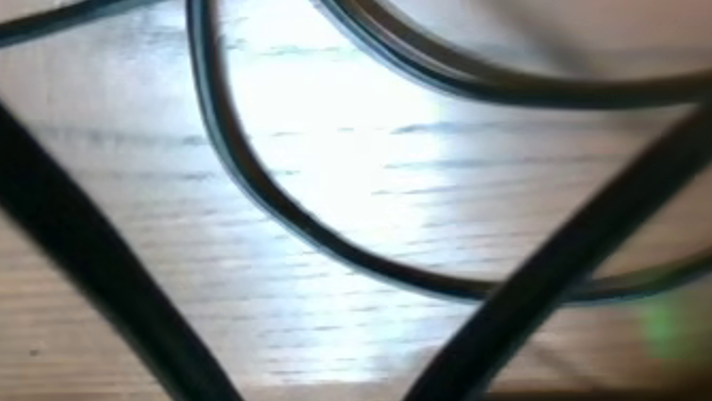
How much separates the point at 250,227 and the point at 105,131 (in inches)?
1.82

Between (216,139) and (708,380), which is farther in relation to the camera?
(708,380)

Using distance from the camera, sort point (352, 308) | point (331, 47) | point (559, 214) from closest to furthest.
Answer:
point (331, 47)
point (559, 214)
point (352, 308)

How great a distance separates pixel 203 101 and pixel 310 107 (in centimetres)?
2.6

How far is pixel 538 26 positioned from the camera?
0.156 m

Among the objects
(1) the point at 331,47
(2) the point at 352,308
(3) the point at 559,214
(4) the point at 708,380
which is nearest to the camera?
(1) the point at 331,47

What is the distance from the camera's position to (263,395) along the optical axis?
0.240 m

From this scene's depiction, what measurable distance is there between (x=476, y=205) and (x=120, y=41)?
0.098 metres

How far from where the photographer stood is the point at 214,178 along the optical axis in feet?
0.595

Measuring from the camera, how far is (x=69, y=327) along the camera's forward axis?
219 millimetres

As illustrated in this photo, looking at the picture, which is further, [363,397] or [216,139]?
[363,397]

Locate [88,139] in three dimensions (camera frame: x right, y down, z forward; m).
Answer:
(-0.068, -0.015, 0.174)

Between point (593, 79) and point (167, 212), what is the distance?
0.113 m

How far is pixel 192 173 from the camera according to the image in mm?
180

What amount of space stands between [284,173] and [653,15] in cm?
9.1

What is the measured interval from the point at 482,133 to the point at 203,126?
68mm

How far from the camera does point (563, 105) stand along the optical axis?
6.61 inches

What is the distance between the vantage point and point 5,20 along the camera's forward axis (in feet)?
0.505

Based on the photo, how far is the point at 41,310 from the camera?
0.214 meters

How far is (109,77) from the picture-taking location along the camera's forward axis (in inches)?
6.41

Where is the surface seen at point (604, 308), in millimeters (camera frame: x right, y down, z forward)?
(75, 33, 211)

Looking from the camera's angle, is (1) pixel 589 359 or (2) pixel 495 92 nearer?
(2) pixel 495 92

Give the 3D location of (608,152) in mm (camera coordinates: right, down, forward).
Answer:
(62, -11, 176)
